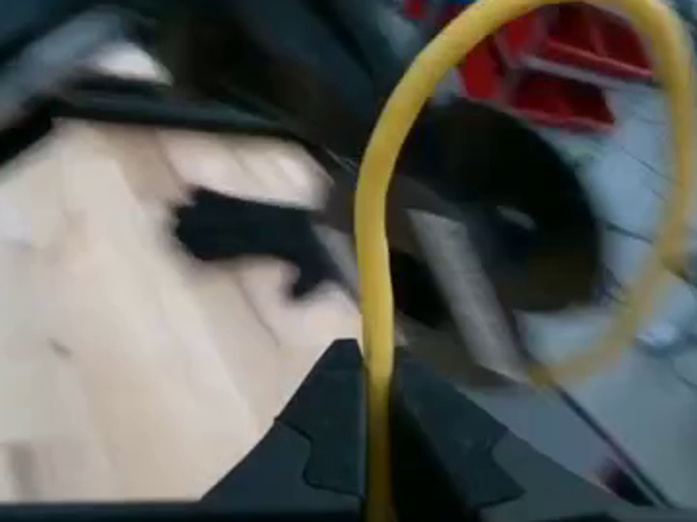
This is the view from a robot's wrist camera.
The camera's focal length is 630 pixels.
The z-distance from the camera to the point at <150, 245> is 452 millimeters.
Of the point at <575, 121> and the point at <43, 521>, the camera is closer to the point at <43, 521>.
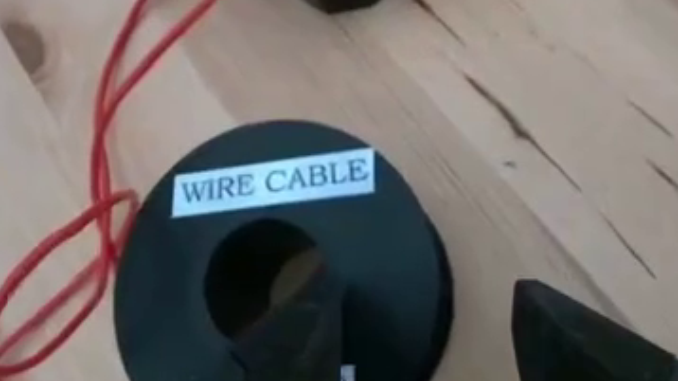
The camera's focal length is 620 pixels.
The z-distance from the camera to the point at <455, 55> is 157 millimeters.
Of the point at <231, 93> and the point at <247, 177>, the camera is closer to the point at <247, 177>.
